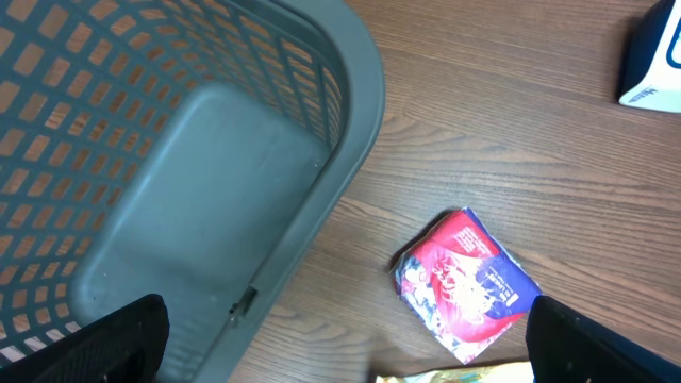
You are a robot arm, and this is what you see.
From this photo, how wide is the packet near (464, 286)? (in inches) Answer in JSON.
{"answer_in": 4.8}
When you look at this photo, can you tell me which of the two, the packet near (464, 286) or the grey basket, is positioned farther away from the camera that took it? Answer in JSON.
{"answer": "grey basket"}
